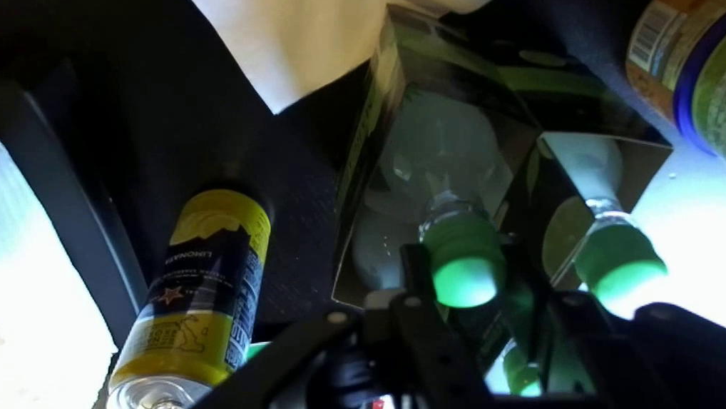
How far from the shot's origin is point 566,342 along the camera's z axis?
0.363 ft

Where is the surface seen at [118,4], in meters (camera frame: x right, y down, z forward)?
(-0.123, -0.101, 0.269)

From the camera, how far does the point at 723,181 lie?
34.5cm

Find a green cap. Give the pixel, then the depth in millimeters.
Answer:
(464, 272), 153 millimeters

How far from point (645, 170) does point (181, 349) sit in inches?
8.16

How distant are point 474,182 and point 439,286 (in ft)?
0.156

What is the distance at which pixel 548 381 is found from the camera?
0.127 meters

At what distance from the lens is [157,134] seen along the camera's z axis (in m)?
0.311

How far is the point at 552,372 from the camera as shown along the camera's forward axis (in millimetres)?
124

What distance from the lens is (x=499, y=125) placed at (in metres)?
0.195

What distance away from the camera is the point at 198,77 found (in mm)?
292

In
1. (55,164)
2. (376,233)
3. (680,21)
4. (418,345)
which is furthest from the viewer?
(55,164)

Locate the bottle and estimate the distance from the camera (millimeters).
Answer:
[450, 204], 173 millimeters

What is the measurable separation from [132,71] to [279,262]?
0.506ft

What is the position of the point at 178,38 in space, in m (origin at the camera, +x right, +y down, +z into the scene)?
(-0.097, -0.087, 0.279)

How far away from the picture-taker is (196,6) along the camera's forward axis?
269 millimetres

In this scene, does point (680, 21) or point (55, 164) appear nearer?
point (680, 21)

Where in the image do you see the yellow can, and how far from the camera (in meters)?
(197,300), 0.249 meters

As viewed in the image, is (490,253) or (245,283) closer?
(490,253)

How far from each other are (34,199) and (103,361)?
11.9 centimetres
